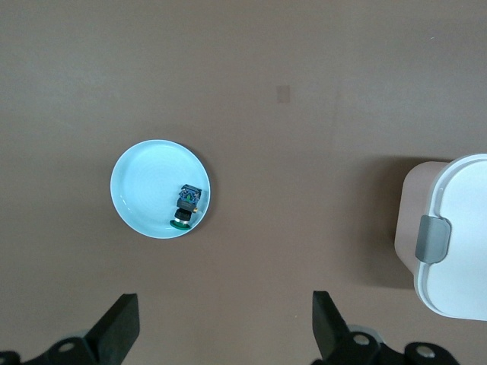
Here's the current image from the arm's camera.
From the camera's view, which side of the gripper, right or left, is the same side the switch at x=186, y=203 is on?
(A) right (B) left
B
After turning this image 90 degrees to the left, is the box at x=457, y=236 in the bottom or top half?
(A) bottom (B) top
B
